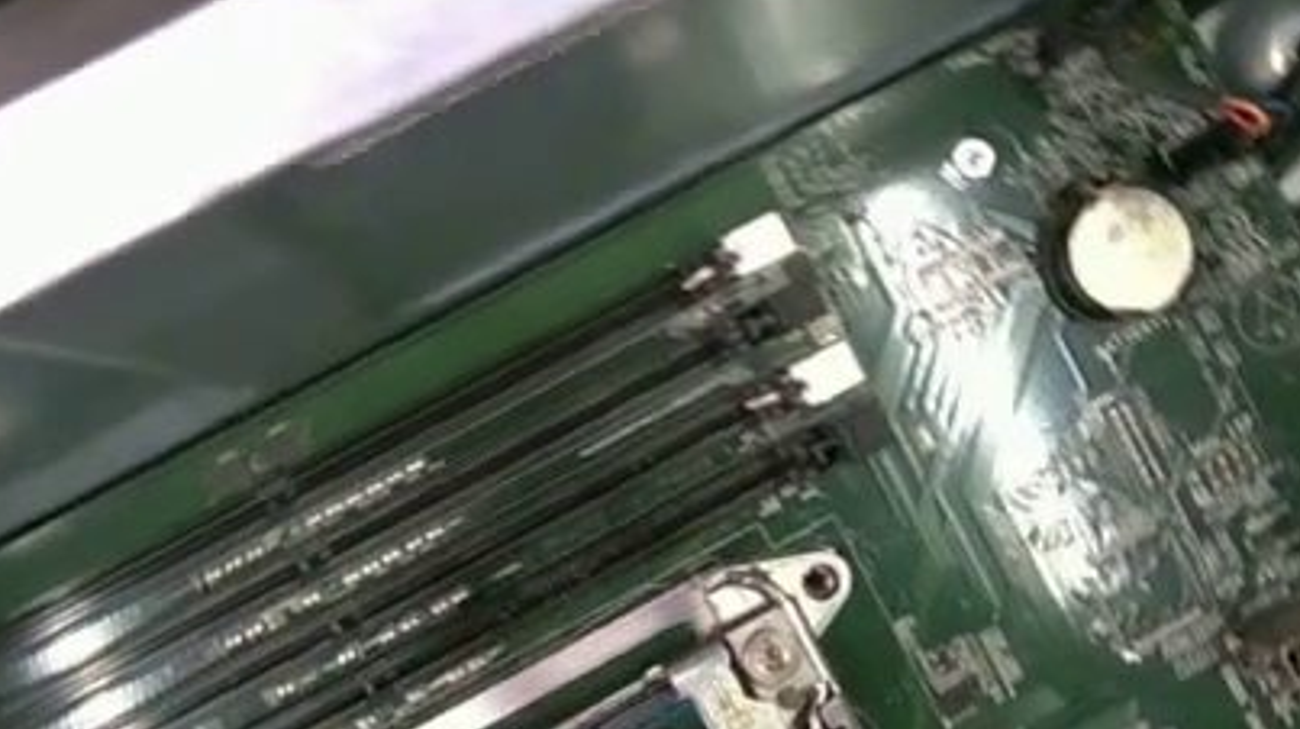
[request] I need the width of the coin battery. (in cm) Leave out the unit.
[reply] 2.2
